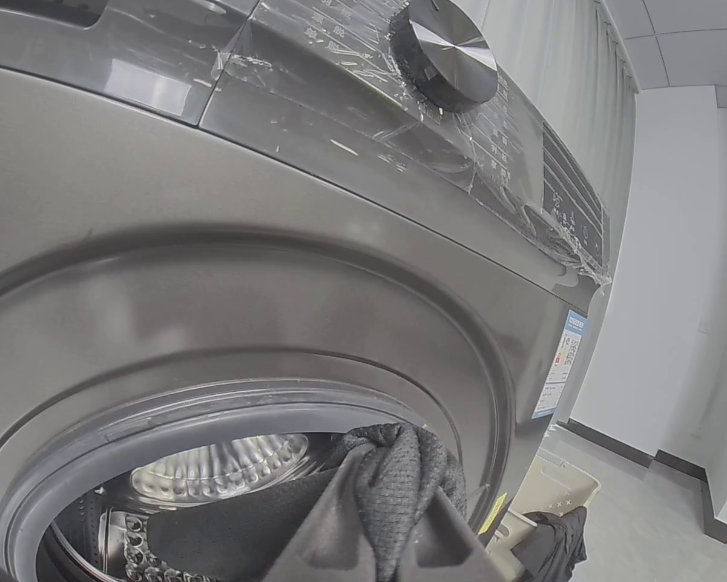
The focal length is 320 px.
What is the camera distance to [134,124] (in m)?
0.082

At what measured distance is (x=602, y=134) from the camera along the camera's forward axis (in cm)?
147.8

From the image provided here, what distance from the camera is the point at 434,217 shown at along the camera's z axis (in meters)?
0.153

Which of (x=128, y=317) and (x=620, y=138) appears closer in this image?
(x=128, y=317)

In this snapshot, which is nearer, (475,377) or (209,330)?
(209,330)

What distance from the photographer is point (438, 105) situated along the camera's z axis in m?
0.131

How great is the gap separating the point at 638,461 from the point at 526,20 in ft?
8.774

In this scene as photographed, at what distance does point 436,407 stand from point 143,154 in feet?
0.706

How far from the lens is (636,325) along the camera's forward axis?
5.767ft

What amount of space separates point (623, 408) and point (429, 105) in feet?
8.428

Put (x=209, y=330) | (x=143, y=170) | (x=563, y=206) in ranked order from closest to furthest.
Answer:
(x=143, y=170), (x=209, y=330), (x=563, y=206)

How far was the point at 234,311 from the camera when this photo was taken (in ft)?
0.413

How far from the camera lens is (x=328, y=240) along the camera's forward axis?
13.0 centimetres

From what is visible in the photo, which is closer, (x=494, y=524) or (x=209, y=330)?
(x=209, y=330)

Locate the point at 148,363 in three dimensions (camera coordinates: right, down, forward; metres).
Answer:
(-0.087, 0.030, 0.112)

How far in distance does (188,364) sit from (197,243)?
5.1 centimetres

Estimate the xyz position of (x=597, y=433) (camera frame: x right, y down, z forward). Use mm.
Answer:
(1691, 1060, 1829)

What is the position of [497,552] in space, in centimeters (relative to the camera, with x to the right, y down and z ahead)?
(25.5, 51.1, 47.2)

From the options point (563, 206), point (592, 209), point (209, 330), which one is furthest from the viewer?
point (592, 209)

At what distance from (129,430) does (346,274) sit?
117mm

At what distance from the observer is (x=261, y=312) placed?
5.20 inches

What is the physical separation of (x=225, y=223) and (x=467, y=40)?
146 mm

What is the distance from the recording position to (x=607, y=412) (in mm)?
1809
